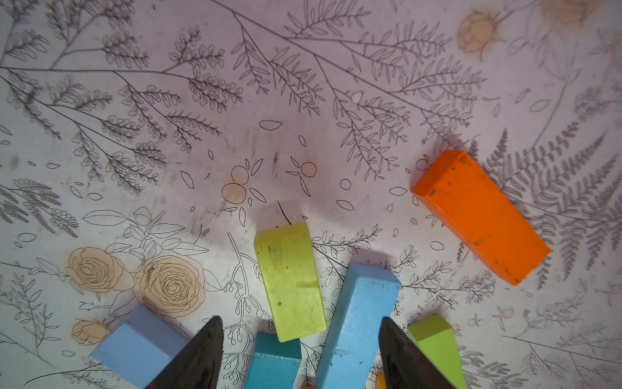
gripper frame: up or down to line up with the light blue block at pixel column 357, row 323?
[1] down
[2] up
[1] down
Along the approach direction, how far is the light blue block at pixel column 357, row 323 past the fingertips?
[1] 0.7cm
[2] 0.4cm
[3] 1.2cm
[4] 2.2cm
[4] 2.2cm
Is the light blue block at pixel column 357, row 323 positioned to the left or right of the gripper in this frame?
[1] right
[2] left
[1] right
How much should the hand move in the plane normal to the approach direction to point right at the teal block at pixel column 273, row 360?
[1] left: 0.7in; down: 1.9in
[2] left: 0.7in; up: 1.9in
[1] left: 0.7in; down: 1.9in
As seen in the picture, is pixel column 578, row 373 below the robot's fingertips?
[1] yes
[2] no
[1] yes
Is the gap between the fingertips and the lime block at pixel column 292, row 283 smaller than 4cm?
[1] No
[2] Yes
[2] Yes
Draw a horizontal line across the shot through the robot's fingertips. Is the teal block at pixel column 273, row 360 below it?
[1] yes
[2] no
[1] yes
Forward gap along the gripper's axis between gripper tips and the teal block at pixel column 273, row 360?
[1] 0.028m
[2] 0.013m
[2] 0.013m
